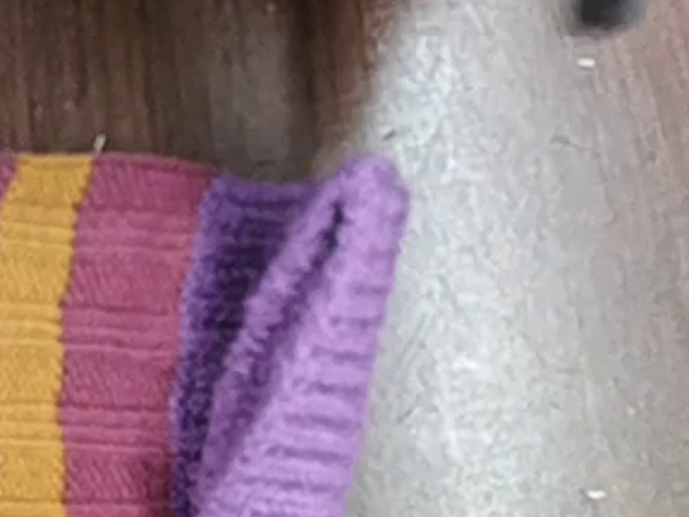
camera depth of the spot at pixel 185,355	95 millimeters
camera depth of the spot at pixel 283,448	80 millimeters
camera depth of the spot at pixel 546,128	117 millimeters
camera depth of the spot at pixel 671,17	124 millimeters
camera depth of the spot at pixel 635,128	120 millimeters
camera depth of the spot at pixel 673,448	118 millimeters
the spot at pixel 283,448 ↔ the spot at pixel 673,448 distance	70 millimeters
